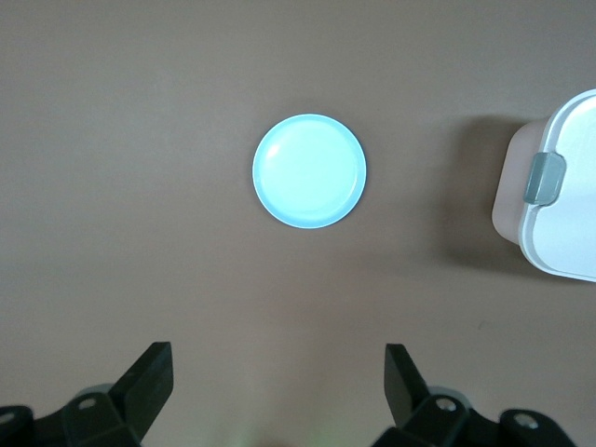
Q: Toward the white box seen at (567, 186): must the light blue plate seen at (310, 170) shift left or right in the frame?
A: Right.
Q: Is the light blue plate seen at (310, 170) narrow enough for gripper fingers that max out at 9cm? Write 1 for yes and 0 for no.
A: 0
